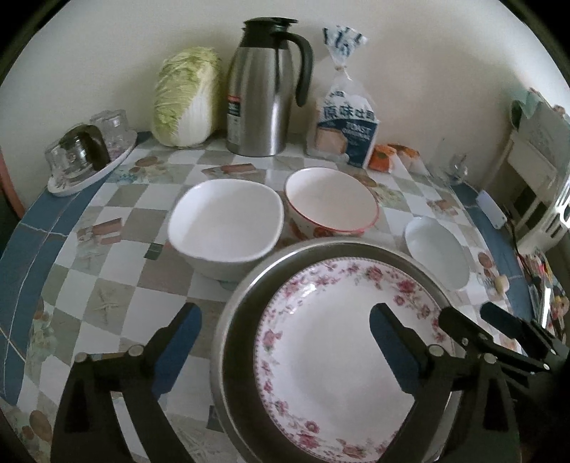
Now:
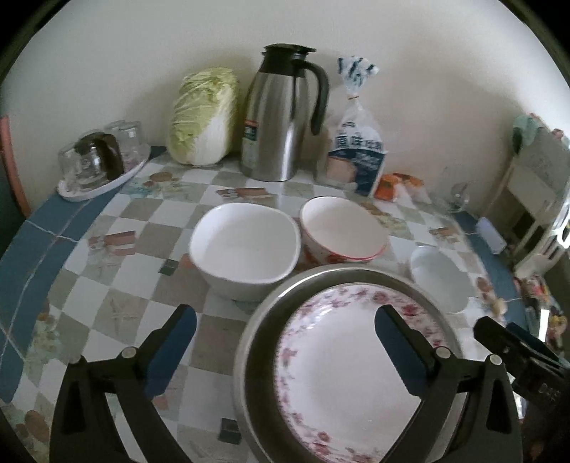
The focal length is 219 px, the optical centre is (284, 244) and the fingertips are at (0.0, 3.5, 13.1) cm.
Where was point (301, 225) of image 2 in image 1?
[286, 198]
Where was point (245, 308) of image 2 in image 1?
[232, 289]
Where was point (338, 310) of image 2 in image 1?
[327, 288]
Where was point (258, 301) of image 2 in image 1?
[238, 280]
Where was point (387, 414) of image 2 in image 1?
[383, 399]
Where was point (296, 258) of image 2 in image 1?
[279, 233]
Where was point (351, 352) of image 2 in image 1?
[342, 333]
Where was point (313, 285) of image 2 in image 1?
[297, 261]
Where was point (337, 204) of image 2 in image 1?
[325, 175]
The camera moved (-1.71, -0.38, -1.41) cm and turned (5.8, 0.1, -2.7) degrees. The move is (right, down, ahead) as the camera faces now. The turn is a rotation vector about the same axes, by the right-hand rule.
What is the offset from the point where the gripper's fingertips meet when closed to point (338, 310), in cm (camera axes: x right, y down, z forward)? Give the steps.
Match in image 1: (327, 288)
Lens distortion: too large to triangulate
Depth ≈ 20.8 cm
Right of the camera ≈ 5.4 cm
Down from the camera ≈ 6.6 cm
From the fingertips = (right, down, depth) − fingertips = (5.4, 6.6, 20.8) − (0.0, 3.5, 13.1) = (5.4, 3.1, 7.7) cm
Between the fingers? no
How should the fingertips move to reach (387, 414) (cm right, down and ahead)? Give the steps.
Match in image 1: (383, 399)
Lens distortion: too large to triangulate
Depth ≈ 14.3 cm
Right of the camera ≈ 9.8 cm
Down from the camera ≈ 15.9 cm
From the fingertips = (right, down, depth) − fingertips = (9.8, 15.9, 14.3) − (0.0, 3.5, 13.1) = (9.8, 12.4, 1.2) cm
Between the fingers? no
